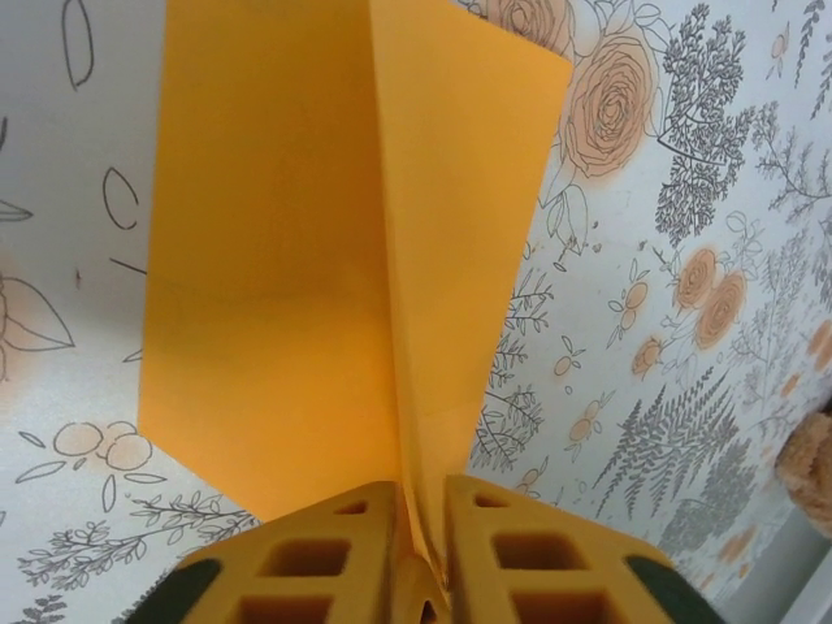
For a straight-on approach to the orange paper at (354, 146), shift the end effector 0.01m to the left and 0.06m up.
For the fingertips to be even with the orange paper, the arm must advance 0.04m.
